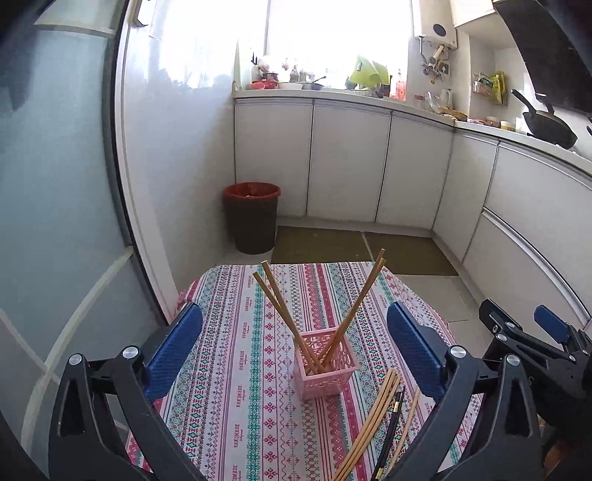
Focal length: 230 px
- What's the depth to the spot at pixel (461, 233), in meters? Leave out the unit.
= 0.960
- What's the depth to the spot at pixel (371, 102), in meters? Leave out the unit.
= 0.939
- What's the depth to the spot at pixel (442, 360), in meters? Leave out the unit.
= 0.063
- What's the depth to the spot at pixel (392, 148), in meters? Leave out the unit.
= 1.055
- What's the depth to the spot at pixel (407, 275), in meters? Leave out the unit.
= 1.017
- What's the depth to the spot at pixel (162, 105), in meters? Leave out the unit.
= 0.453
